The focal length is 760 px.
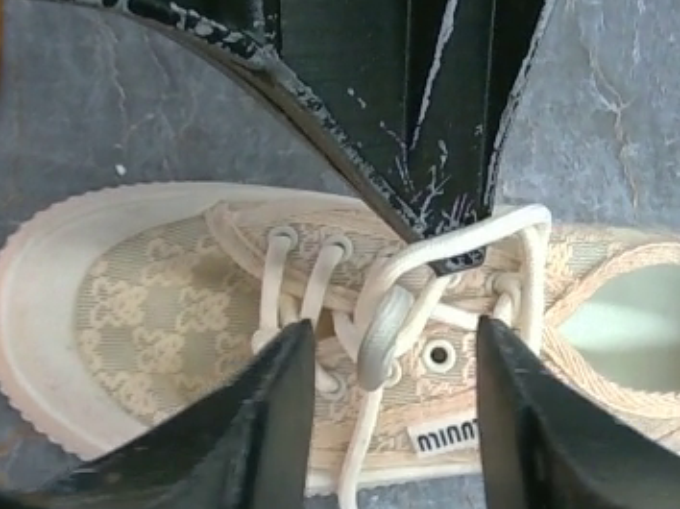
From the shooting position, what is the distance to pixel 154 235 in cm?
22.0

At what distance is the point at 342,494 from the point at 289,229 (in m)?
0.079

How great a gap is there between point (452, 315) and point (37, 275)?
0.114 metres

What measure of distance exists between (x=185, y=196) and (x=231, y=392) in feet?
0.423

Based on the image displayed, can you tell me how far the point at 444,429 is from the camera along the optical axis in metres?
0.204

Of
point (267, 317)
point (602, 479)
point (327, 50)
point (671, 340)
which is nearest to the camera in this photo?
point (602, 479)

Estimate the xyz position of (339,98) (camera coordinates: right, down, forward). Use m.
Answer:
(0.000, -0.029, 0.141)

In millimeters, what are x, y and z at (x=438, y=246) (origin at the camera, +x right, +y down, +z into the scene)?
(22, -2, 170)

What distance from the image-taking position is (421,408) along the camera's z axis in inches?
8.06

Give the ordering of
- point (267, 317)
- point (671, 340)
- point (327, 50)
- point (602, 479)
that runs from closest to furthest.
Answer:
point (602, 479)
point (327, 50)
point (267, 317)
point (671, 340)

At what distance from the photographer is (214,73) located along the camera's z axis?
10.94 inches

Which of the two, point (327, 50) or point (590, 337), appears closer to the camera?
point (327, 50)

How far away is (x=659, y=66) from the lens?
0.950ft

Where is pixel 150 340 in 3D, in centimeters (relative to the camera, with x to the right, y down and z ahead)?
(-5.5, 2.5, 22.4)

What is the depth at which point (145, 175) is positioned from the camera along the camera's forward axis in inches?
10.69

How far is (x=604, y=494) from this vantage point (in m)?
0.069

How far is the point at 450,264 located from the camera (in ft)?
0.575

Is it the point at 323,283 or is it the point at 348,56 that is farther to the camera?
the point at 323,283

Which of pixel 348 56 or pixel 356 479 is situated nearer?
pixel 348 56

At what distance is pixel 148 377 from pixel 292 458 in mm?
110

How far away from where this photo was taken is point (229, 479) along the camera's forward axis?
78 mm

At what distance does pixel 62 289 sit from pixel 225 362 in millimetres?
51

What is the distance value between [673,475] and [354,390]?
0.139 metres
